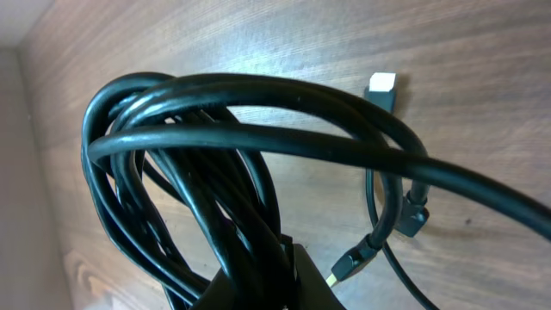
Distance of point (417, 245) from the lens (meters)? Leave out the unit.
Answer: 0.201
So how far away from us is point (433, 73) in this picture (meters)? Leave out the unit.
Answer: 0.177
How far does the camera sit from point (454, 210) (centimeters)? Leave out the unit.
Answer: 18.3
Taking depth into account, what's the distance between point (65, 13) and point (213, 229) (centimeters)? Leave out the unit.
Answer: 64.0
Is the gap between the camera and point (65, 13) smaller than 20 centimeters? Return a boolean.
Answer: False
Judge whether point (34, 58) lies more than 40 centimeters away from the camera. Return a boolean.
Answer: True
